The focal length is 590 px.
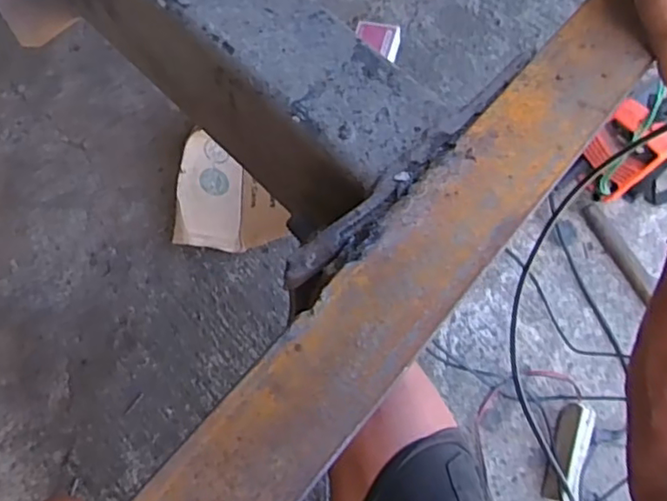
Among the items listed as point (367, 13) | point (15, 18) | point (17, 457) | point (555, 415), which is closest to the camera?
point (15, 18)

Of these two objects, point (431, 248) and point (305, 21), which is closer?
point (431, 248)

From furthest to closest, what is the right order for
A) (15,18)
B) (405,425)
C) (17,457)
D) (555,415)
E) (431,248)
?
(555,415) → (17,457) → (405,425) → (15,18) → (431,248)

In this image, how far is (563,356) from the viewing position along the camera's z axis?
3.091 feet

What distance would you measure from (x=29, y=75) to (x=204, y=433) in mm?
1076

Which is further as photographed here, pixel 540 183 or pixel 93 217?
pixel 93 217

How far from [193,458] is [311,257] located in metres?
0.076

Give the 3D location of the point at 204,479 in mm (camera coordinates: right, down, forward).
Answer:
(-37, 65, 167)

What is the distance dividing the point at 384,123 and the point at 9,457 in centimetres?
79.6

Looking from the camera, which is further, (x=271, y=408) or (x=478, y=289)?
(x=478, y=289)

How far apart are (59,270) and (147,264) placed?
0.136 metres

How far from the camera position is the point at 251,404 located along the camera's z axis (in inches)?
6.98

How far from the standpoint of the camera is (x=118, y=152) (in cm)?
98.4

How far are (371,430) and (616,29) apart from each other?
46.4cm

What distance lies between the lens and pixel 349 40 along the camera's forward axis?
0.781ft

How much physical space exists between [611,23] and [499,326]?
745 millimetres

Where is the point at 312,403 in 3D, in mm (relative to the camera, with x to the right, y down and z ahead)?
(-7, 46, 179)

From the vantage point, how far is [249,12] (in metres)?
0.240

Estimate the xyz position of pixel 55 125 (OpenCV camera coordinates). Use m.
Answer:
(-0.486, -0.218, 0.994)

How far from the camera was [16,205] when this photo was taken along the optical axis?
3.028ft

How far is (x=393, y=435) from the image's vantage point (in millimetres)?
608

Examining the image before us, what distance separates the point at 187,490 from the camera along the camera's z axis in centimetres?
16.6

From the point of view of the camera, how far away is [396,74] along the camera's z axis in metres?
0.233
